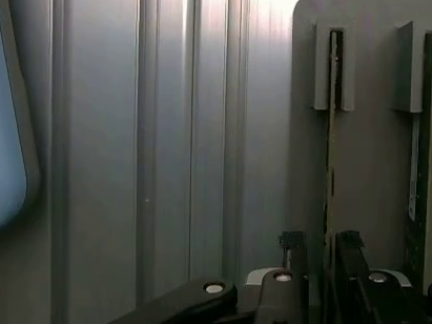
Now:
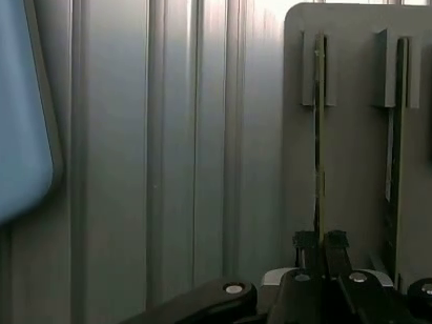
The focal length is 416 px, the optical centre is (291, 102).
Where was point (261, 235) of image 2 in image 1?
[265, 256]
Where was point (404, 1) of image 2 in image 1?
out of view
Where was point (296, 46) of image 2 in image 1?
[308, 42]
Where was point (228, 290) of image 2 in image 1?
on the gripper
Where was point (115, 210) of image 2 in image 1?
[101, 228]
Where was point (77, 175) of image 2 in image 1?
[58, 187]
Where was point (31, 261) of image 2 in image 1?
[6, 284]
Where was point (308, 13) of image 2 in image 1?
[321, 4]
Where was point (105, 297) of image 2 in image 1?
out of view
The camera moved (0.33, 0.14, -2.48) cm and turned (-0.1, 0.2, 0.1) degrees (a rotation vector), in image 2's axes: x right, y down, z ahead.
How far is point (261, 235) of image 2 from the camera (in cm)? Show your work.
In image 1: (265, 256)
Lens distortion: small
Without the rotation = (265, 256) rotated by (0.1, -0.2, -0.1) degrees = (264, 255)
Shift in y = 255 - 235 = 20 px
Pixels from centre = 255 - 102 = 153 px
Depth = (focal length * move down - pixels from centre * move ahead) / shift = (416 * 0.14 - 153 * (-2.48)) / 20 = (58.24 - (-379.44)) / 20 = 437.68 / 20 = 21.9 cm
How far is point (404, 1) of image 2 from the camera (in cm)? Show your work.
In image 1: out of view, so can't triangulate
Depth by eye: about 21.0 cm
